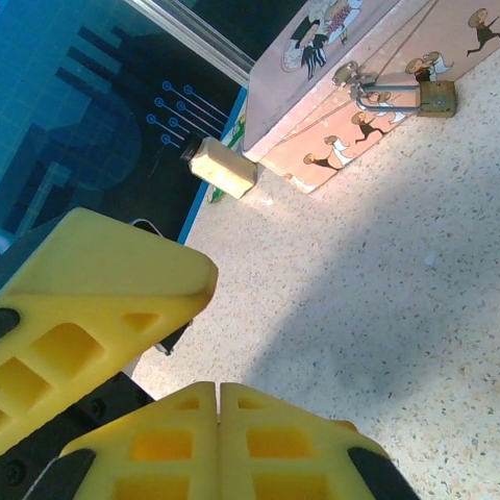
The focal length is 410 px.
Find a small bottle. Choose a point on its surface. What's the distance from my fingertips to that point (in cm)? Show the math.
Where the fingertips would meet: at (220, 405), depth ≈ 9.3 cm
Small bottle: at (214, 161), depth ≈ 52.9 cm
Ahead = object depth - fingertip depth = 52.9 - 9.3 = 43.6 cm
Right of the fingertips ≈ -0.1 cm
Down from the fingertips ≈ -15.4 cm
Total distance = sqrt(ahead^2 + right^2 + down^2) = sqrt(43.6^2 + (-0.1)^2 + (-15.4)^2) = 46.2 cm
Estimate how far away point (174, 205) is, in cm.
76.8
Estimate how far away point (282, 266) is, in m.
0.420
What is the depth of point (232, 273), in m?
0.503
